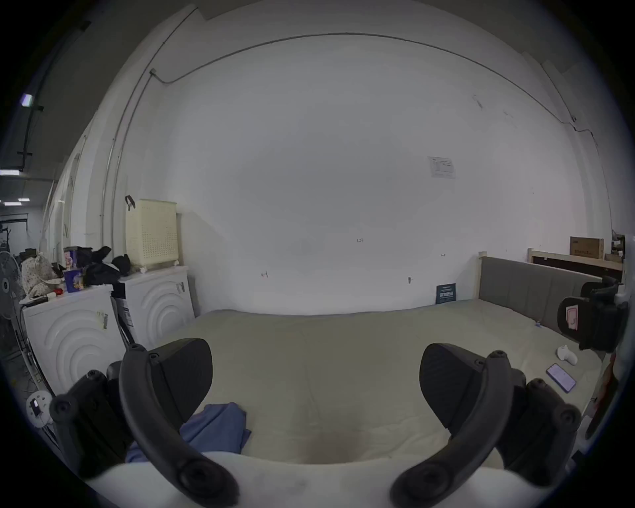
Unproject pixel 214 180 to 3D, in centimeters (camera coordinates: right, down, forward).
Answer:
(-79.1, -57.1, 123.0)

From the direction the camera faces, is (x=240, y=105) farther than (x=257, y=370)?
Yes

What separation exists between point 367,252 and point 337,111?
1053mm

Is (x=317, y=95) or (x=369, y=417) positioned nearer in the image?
(x=369, y=417)

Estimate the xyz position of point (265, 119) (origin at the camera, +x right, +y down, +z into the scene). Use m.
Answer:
(-0.407, -1.045, 1.165)

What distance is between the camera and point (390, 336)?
0.809 metres

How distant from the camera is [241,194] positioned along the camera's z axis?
122.1 cm

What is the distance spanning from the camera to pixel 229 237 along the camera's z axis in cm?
125.0

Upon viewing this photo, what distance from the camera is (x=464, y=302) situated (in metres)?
1.043

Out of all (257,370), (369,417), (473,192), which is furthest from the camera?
(473,192)

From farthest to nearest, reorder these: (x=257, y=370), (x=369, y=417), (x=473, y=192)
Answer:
1. (x=473, y=192)
2. (x=257, y=370)
3. (x=369, y=417)

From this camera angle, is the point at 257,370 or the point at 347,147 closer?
the point at 257,370

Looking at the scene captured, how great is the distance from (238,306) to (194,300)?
1.438ft

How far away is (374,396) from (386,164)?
50.12 inches

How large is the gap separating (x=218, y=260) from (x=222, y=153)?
83.5 cm

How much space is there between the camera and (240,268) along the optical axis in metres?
1.259

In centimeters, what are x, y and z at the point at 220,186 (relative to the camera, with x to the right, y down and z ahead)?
(-72.9, -51.4, 123.0)

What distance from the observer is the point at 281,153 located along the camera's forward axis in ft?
3.863

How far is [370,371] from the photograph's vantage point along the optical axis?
0.572 m

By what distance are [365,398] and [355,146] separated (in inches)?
53.75

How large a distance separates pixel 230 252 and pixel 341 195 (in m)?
0.871

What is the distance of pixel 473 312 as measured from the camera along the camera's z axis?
0.855m

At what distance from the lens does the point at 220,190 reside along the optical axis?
1.232 metres
